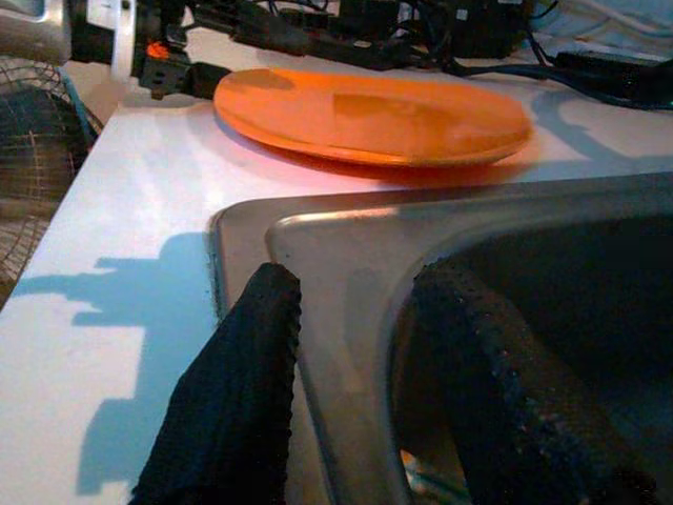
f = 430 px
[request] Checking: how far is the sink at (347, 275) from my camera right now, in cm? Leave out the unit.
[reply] 15.3
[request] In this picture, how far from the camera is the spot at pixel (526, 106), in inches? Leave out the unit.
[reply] 15.2
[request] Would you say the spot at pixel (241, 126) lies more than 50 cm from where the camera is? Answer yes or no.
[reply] No
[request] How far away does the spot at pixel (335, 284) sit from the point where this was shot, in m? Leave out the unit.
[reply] 0.148
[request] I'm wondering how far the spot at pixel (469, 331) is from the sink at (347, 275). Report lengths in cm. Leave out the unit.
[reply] 8.0
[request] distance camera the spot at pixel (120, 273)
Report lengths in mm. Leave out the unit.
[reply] 153
